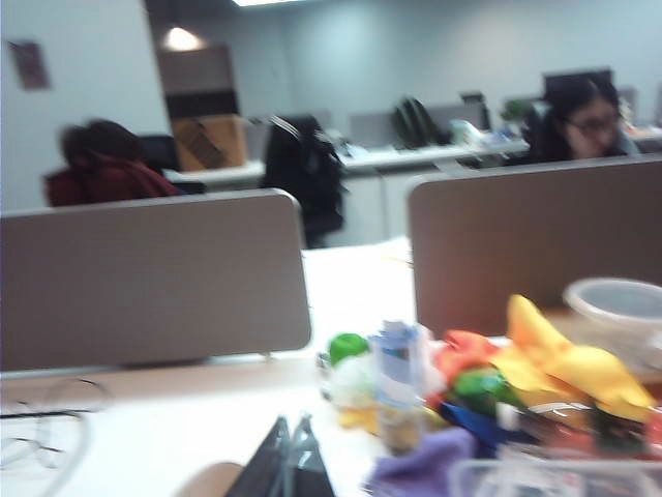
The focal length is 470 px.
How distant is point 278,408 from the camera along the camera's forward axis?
0.799 meters

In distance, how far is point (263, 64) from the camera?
4.221 metres

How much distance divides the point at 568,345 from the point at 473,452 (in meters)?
0.202

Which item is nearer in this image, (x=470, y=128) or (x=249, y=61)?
(x=470, y=128)

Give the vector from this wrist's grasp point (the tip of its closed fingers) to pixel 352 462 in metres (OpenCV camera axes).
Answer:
(0.027, 0.262, 0.572)

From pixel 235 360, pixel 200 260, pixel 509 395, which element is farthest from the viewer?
pixel 235 360

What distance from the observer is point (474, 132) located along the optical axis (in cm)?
349.4

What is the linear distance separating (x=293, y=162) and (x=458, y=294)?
2.412m

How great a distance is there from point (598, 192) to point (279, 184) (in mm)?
2649

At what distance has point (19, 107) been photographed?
213.6cm

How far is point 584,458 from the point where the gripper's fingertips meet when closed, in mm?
620

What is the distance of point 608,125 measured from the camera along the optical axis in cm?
153.2

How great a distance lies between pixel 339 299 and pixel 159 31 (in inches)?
158.03

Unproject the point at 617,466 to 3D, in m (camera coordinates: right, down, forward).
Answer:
(0.291, 0.227, 0.494)

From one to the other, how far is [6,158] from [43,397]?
1.716 m

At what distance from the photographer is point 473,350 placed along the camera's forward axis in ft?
2.418

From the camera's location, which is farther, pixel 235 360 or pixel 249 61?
pixel 249 61

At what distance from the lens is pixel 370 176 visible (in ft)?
11.331

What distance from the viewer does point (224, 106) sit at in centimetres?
438.2

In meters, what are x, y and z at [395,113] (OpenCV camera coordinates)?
(0.442, -1.080, 3.720)

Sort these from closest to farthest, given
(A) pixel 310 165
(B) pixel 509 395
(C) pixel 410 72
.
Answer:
(B) pixel 509 395 → (A) pixel 310 165 → (C) pixel 410 72

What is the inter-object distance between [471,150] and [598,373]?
9.685 ft

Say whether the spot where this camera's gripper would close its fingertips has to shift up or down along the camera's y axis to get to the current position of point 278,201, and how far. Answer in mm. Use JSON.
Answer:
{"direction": "up", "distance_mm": 125}

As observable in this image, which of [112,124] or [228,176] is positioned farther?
[228,176]

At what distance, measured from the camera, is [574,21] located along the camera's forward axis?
3739 mm

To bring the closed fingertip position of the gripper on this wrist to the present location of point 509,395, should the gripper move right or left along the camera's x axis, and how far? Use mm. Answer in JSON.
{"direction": "right", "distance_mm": 237}

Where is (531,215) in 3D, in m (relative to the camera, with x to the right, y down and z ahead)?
(0.337, -0.060, 0.830)
